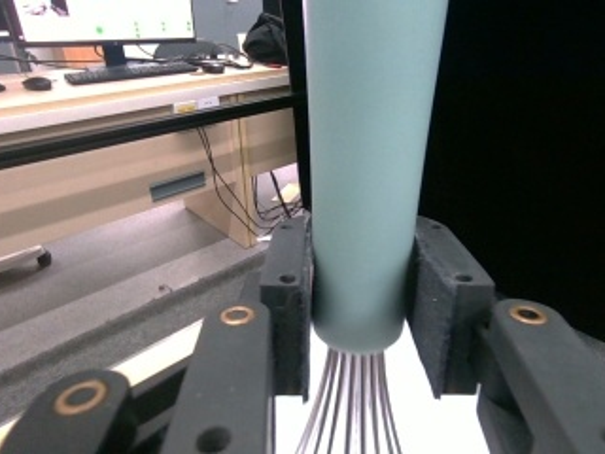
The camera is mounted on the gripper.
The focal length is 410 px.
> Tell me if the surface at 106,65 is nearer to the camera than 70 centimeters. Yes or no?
no
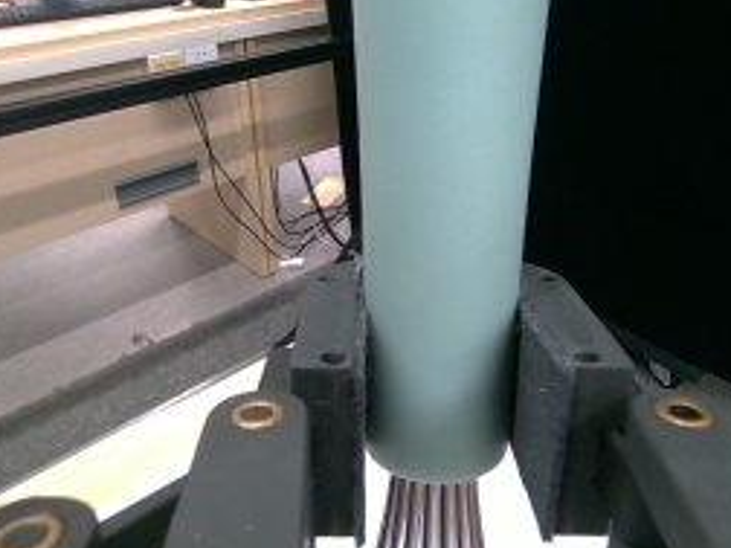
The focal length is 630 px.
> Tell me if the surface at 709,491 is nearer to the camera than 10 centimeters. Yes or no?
yes
